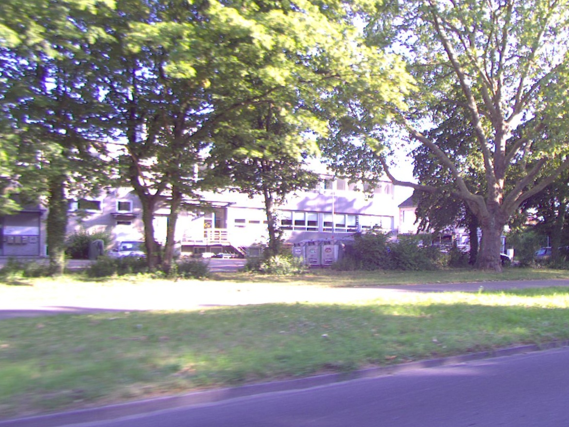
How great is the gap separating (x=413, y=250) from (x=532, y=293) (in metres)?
11.1

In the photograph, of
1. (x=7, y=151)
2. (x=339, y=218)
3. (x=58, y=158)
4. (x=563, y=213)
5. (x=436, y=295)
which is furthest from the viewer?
(x=339, y=218)

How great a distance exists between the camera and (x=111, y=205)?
36.1 metres

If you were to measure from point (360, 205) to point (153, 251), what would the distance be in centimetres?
3058

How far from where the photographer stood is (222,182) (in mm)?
17279

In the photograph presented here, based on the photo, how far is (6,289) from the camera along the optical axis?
13.1 metres

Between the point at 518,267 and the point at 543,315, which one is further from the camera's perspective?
the point at 518,267

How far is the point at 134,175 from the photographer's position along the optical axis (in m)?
17.9

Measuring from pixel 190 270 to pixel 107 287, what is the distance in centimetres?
412

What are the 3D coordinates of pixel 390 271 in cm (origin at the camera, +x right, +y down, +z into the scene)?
(471, 245, 2073)

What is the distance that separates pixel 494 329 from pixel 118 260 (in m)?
14.4

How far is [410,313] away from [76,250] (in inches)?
1202

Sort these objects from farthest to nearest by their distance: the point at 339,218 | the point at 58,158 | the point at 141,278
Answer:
the point at 339,218 → the point at 141,278 → the point at 58,158

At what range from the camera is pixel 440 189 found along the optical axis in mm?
23657

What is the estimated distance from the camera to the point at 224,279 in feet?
53.5

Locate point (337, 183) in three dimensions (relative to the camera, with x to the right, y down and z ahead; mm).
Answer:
(5506, -2938, 48396)

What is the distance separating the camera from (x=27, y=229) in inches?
1331

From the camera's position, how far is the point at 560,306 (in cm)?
963

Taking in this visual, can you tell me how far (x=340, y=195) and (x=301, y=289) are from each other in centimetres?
3219

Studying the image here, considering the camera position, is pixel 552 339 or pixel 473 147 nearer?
pixel 552 339

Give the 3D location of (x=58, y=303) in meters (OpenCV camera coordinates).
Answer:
(-4.33, 1.69, 9.81)

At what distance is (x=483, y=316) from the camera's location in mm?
8133

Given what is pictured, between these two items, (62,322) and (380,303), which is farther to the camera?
(380,303)
